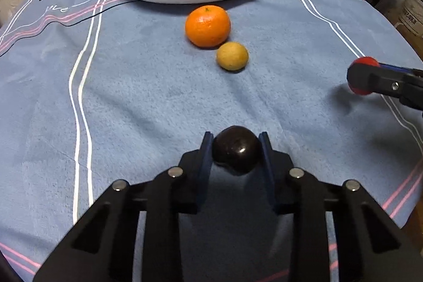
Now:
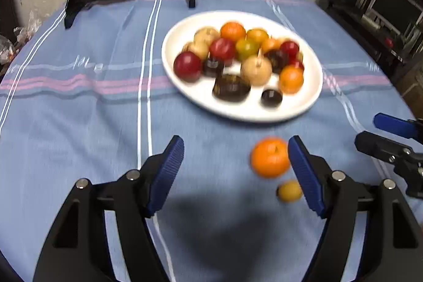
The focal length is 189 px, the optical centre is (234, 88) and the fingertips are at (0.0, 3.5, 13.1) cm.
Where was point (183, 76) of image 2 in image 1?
out of view
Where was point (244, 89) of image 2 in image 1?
out of view
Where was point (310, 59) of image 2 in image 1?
out of view
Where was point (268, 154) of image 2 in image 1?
[200, 14]
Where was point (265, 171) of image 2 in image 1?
[198, 33]
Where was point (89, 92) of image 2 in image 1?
[53, 22]
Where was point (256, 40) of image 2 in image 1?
out of view
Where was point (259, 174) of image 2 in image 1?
[194, 40]
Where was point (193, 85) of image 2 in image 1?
out of view
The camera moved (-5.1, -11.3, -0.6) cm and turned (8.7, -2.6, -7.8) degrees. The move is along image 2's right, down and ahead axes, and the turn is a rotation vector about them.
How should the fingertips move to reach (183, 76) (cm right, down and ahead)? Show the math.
In image 1: out of view, so can't triangulate
Estimated depth ≈ 23.1 cm
Right of the camera ≈ -6.5 cm
Down from the camera ≈ -1.6 cm
Offset = (right, down, depth) − fingertips = (-6.5, -1.6, 23.1) − (0.0, 3.5, 13.1) = (-6.5, -5.1, 10.0) cm
If I closed now, would that point be between the fingertips? no
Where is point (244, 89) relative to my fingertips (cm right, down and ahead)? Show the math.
In image 1: out of view, so can't triangulate
Estimated depth ≈ 23.8 cm
Right of the camera = (x − centre x) × depth ÷ focal length = (244 − 234) × 23.8 ÷ 189 = 1.3 cm
Down from the camera = (y − centre y) × depth ÷ focal length = (89 − 88) × 23.8 ÷ 189 = 0.1 cm
Offset = (right, down, depth) − fingertips = (1.3, 0.1, 23.8) − (0.0, 3.5, 13.1) = (1.3, -3.4, 10.7) cm
If I closed now, would that point be between the fingertips? no
